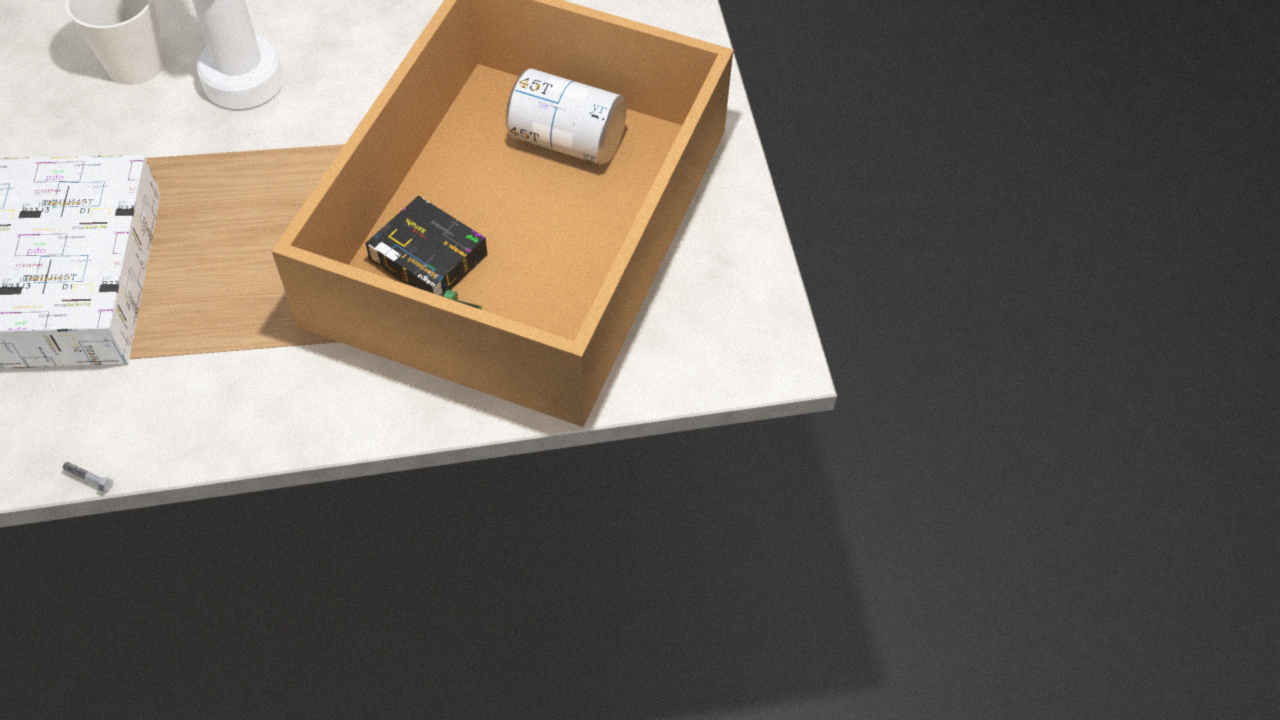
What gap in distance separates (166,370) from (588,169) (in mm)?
470

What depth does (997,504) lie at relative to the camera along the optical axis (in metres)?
1.880

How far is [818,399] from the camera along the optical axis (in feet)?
4.152

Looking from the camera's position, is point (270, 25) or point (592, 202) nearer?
point (592, 202)

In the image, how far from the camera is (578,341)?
1.145m

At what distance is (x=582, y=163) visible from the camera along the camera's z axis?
141.1 centimetres

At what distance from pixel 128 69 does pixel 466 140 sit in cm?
37.6

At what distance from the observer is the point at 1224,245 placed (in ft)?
7.043

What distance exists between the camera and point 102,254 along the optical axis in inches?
49.55

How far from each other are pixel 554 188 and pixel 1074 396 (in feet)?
3.190

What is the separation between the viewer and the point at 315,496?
1.862m

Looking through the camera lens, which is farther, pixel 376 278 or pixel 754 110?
pixel 754 110

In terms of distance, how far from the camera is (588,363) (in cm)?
117.1

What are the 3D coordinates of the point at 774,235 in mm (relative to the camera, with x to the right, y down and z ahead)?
(138, -128, 1369)

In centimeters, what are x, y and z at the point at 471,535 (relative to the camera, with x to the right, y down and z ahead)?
(-23.2, 24.2, 183.5)

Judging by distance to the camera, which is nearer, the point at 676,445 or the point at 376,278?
the point at 376,278

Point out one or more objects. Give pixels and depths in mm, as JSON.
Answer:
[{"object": "can", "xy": [566, 116], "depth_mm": 1359}, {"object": "bolt", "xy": [89, 476], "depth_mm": 1188}]

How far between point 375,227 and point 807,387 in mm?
467
